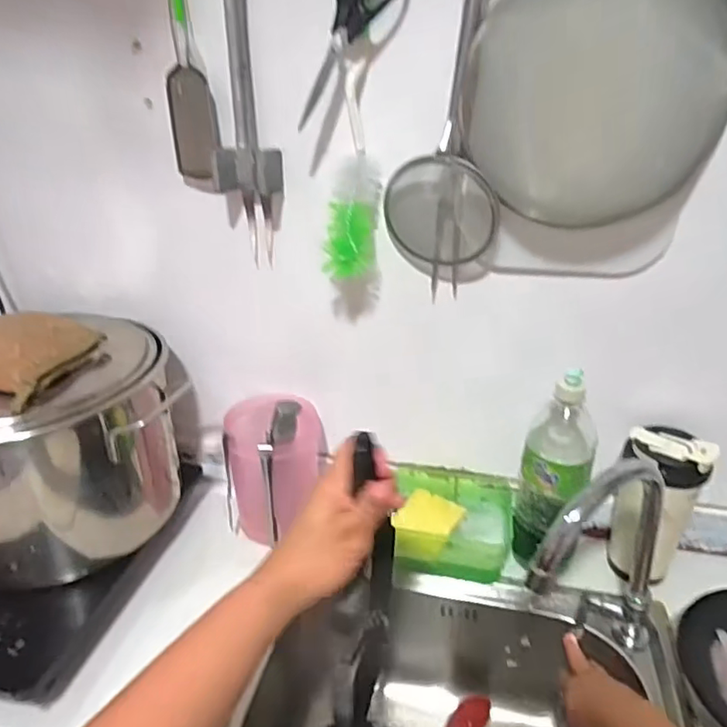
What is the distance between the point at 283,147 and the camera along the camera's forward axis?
0.608 metres

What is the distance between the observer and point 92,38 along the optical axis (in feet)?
1.923

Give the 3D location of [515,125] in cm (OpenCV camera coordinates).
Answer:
(14.0, -22.0, 52.1)

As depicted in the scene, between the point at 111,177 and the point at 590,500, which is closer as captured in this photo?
the point at 590,500

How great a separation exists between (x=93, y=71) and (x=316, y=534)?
55.3 centimetres

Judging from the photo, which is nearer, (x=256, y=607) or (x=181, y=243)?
(x=256, y=607)

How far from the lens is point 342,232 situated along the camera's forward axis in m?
0.587

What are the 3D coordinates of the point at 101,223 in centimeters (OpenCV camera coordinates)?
(-33.2, -17.7, 71.1)

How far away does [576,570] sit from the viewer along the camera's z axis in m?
0.714

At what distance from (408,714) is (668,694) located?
0.330 meters

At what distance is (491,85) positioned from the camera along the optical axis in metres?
0.516

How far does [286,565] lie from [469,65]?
0.454 m

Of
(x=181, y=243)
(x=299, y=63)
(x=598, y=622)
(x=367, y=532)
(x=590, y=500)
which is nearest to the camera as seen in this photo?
(x=367, y=532)

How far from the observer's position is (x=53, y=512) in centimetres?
62.1

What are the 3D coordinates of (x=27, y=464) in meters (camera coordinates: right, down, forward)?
(-0.369, 0.111, 0.618)

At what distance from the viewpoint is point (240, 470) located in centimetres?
69.3

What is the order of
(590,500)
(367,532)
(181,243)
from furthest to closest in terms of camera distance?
(181,243) > (590,500) > (367,532)

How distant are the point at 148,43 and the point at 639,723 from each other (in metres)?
0.772

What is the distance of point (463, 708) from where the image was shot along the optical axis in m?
0.725

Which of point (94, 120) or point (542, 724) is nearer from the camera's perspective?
point (94, 120)

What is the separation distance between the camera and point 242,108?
1.878 feet

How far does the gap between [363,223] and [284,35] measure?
0.199 metres

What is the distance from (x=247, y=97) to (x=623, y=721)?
670mm
